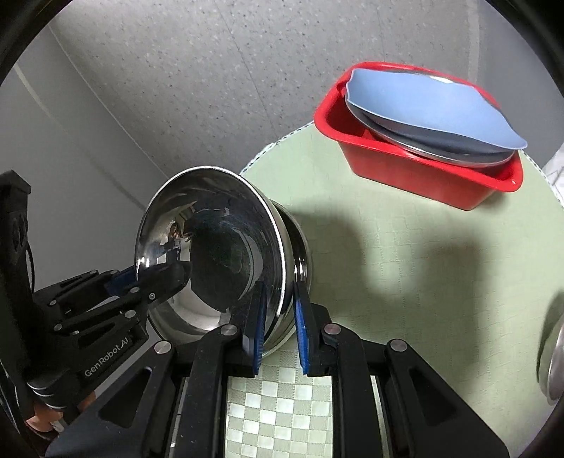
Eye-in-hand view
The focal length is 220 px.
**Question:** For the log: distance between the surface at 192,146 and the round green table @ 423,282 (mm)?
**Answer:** roughly 1127 millimetres

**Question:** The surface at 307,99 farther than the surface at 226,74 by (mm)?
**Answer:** It's 145 millimetres farther away.

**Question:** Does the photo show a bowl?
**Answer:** yes

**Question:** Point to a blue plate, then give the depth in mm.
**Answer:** 430,109, 179 millimetres

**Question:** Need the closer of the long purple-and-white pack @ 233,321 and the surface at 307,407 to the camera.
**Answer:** I don't see the long purple-and-white pack anywhere in the frame.

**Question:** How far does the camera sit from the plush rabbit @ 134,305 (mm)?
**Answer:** The camera can't see the plush rabbit from here.

